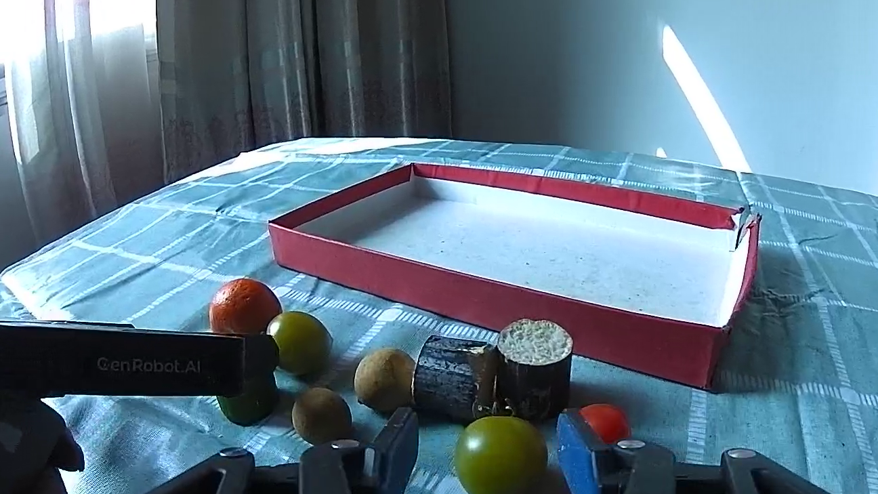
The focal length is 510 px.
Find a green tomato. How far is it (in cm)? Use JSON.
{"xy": [501, 461], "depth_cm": 16.5}
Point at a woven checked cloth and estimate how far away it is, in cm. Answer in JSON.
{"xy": [866, 377], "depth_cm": 22.7}
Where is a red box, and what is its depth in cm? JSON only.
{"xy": [493, 289], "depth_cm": 26.2}
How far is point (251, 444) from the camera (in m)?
0.201
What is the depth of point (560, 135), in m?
1.264
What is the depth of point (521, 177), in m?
0.438
